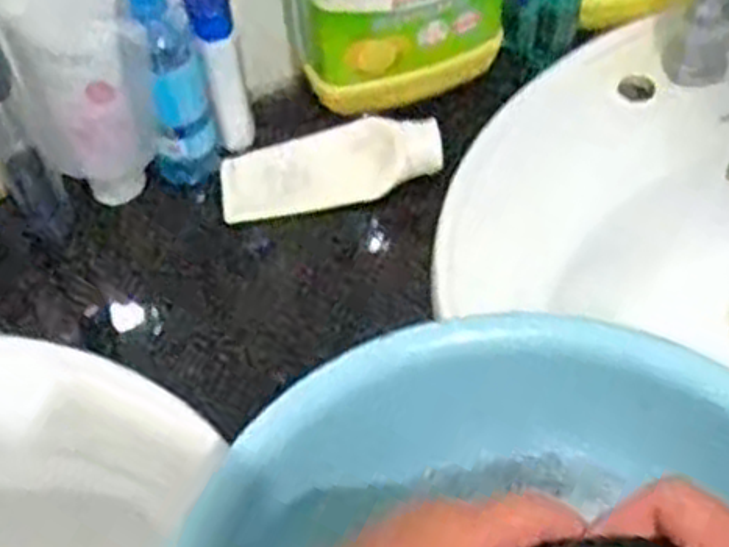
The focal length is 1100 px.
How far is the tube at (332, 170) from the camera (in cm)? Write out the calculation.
Opposite edges: (221, 201), (442, 139)
Physical size ≈ 16.2 cm
Size in pixels = √((442 - 221)² + (201 - 139)²) = 230 px
Depth = focal length × physical size / size in pixels = 1100 × 16.2 / 230 = 77.5 cm
